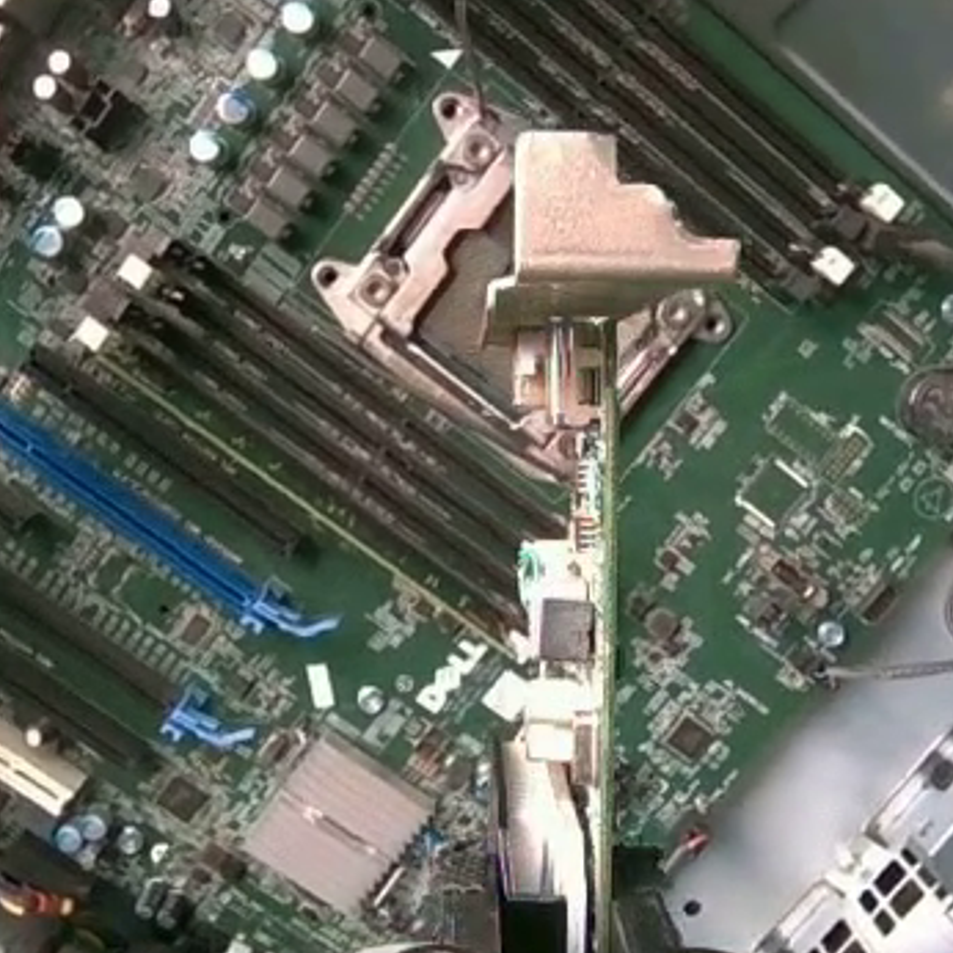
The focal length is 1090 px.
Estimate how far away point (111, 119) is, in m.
0.29
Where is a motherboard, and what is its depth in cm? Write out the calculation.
Position in the image: (141, 571)
Edges: (57, 850), (707, 11)
Size in pixels = sqrt((707 - 57)**2 + (850 - 11)**2) = 1061 px
True size ~ 30.5 cm
Depth = focal length * true size / size in pixels = 1090 * 30.5 / 1061 = 31.3 cm
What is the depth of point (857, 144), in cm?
29.8
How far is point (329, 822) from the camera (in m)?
0.33
